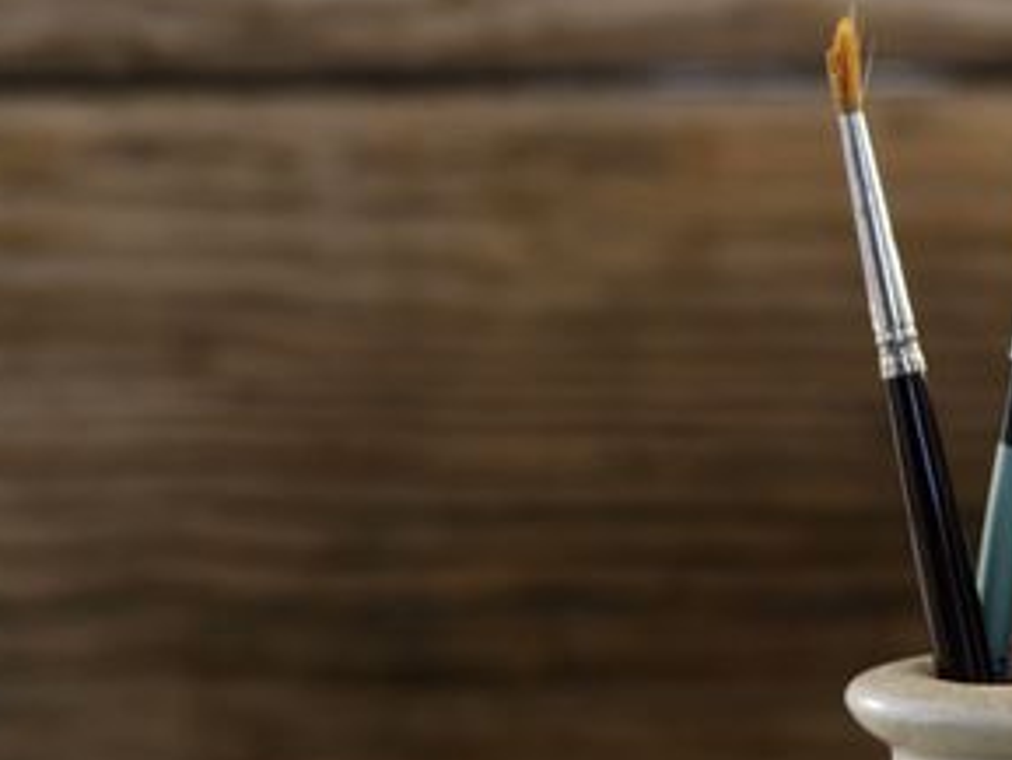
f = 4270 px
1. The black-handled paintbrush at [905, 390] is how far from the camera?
roughly 0.489 m
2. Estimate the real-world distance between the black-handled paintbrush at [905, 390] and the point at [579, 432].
roughly 0.133 m
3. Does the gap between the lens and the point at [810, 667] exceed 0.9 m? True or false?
false
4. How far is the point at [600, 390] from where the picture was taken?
roughly 0.615 m
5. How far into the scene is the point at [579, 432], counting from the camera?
roughly 0.616 m
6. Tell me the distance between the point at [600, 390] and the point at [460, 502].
roughly 0.026 m
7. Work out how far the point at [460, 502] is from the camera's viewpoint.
roughly 0.618 m
